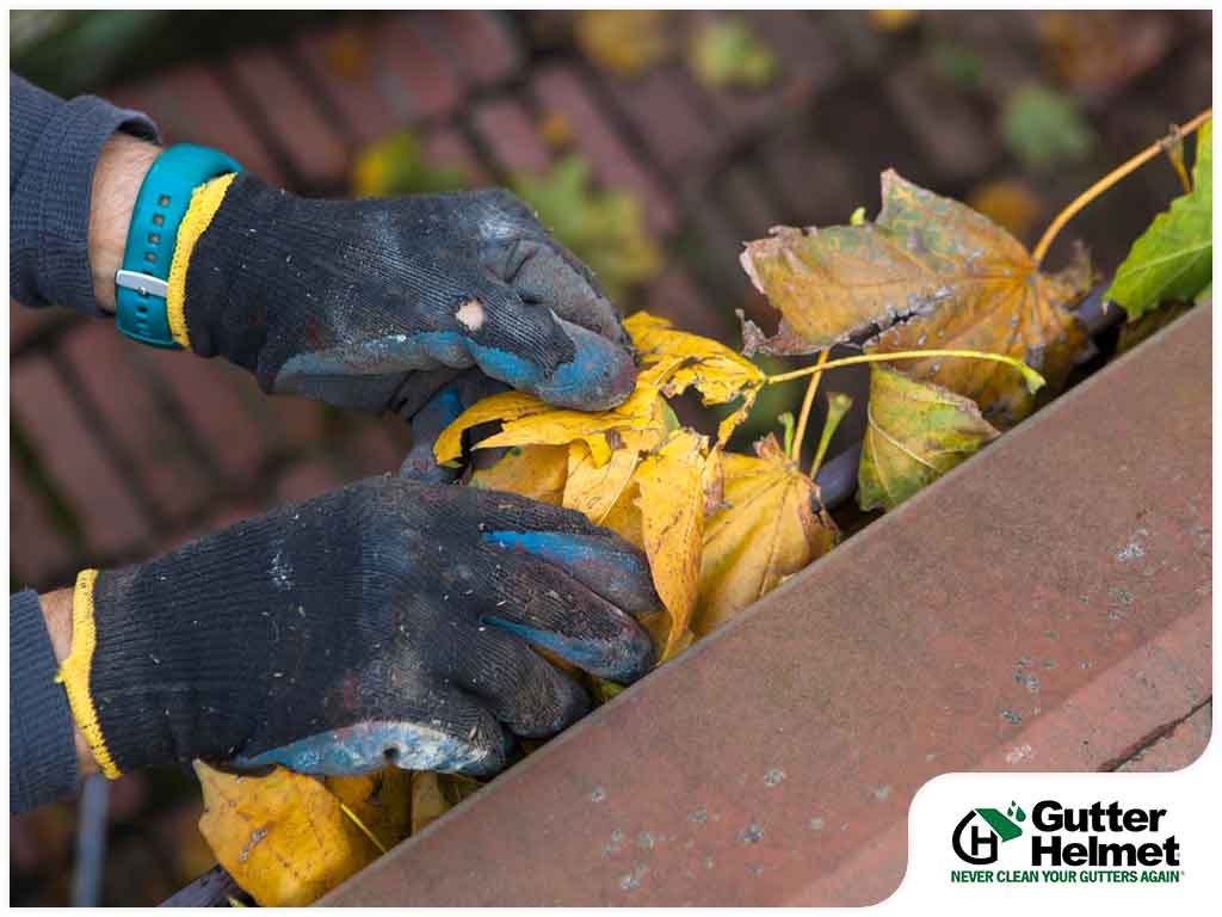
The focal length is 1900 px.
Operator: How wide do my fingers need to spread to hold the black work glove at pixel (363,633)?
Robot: Roughly 89 mm.
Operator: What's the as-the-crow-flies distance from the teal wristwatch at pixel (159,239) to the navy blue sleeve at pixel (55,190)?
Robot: About 41 mm, straight-line.
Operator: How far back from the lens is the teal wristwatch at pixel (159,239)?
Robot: The camera is 709 mm from the teal wristwatch at pixel (159,239).
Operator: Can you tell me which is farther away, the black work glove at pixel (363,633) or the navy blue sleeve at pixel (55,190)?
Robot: The navy blue sleeve lies farther out.
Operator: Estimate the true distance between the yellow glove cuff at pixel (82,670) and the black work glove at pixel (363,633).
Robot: The distance is about 99 mm.
